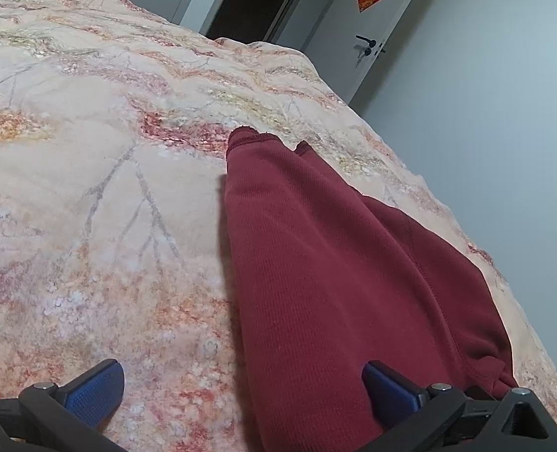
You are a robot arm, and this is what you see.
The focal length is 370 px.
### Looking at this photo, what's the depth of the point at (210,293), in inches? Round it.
8 in

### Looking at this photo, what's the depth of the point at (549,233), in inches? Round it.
49 in

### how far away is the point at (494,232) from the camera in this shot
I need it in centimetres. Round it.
151 cm

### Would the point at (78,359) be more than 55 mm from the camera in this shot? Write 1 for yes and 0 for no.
1

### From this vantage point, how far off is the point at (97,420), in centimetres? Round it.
10 cm

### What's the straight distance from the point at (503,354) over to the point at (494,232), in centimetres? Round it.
151 cm

